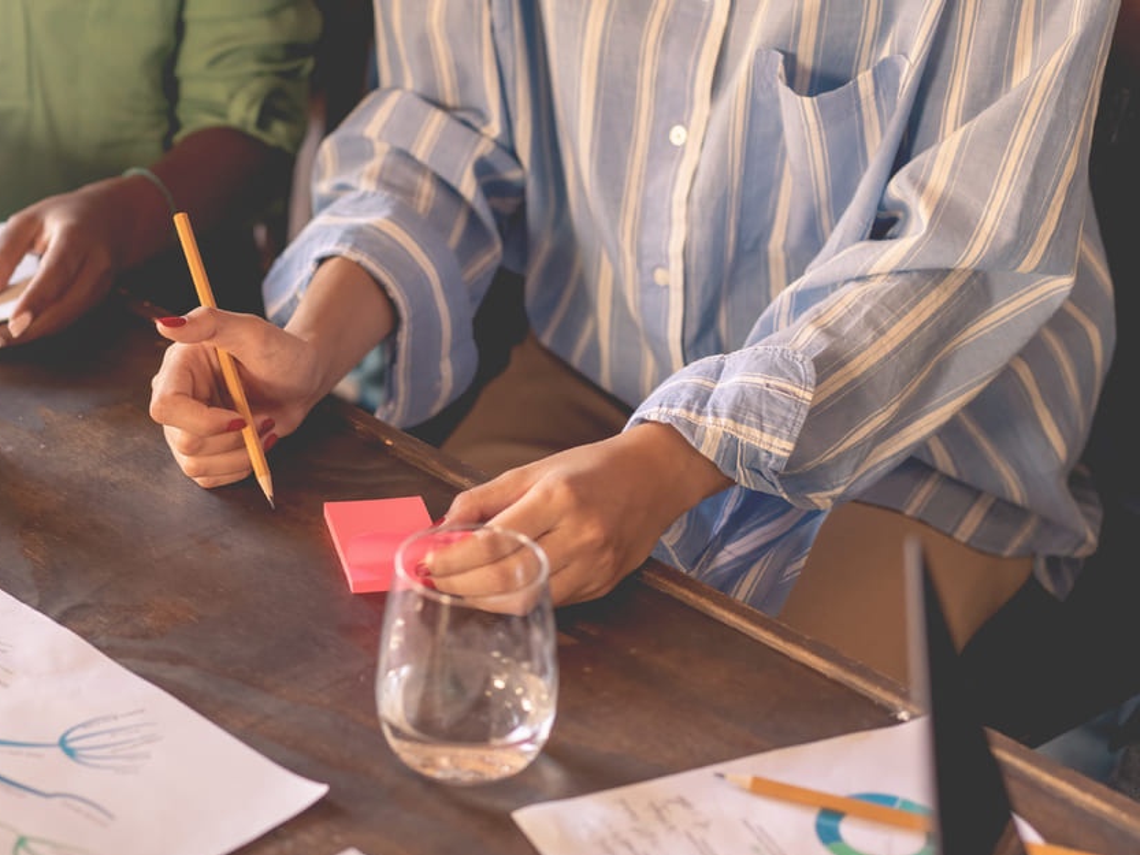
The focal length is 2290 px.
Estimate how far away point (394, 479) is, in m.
1.243
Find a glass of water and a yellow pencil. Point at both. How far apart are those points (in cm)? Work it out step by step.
Glass of water: pixel (468, 653), depth ≈ 100.3 cm
Yellow pencil: pixel (903, 821), depth ≈ 100.1 cm
Offset in the image plane ≈ 20.4 cm
Depth offset = 100.3 − 100.1 = 0.2 cm
Distance = √(offset in the image plane² + depth offset²) = √(20.4² + 0.2²) = 20.4 cm
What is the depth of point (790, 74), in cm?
140.5
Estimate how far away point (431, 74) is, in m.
1.547
